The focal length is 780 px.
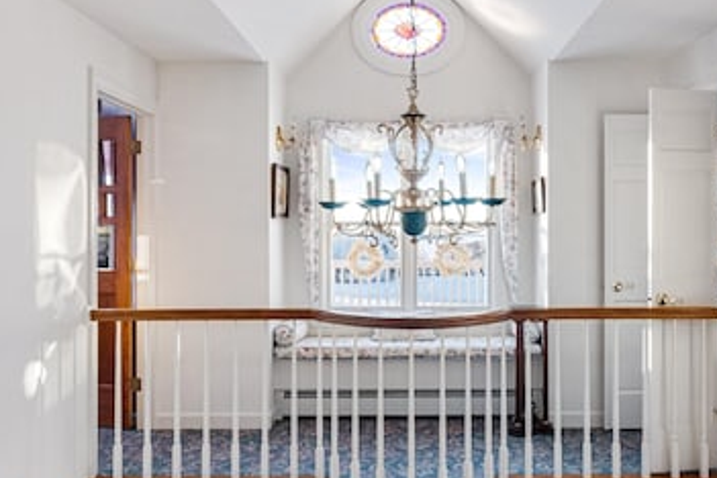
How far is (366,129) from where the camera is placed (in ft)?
18.8

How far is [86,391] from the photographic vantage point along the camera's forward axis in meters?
3.89

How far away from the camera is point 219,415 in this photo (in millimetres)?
4964

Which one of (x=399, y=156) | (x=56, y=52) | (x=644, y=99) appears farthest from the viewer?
(x=644, y=99)

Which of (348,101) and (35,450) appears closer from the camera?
(35,450)

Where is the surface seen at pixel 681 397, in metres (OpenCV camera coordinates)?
(1.64, 0.80, 3.77)

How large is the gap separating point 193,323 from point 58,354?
139 centimetres

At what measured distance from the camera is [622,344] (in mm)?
4957

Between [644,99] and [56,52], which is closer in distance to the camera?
[56,52]

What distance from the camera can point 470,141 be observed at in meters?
5.72

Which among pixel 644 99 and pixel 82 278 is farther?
pixel 644 99

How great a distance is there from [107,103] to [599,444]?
343 centimetres

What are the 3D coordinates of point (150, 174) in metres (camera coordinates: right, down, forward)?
(-1.30, -0.39, 5.05)

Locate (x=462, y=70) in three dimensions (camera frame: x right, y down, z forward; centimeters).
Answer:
(77, -121, 574)

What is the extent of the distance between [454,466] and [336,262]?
2.21 m

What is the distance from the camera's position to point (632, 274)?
4893 mm

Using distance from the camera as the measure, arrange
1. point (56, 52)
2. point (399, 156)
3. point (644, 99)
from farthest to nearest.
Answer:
1. point (644, 99)
2. point (56, 52)
3. point (399, 156)

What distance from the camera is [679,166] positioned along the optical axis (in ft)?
12.6

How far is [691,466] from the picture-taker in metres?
3.76

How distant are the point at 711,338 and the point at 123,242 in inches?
138

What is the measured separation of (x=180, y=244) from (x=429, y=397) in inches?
78.6

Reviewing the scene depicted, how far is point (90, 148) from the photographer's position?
3.97m

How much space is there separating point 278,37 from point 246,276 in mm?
1491
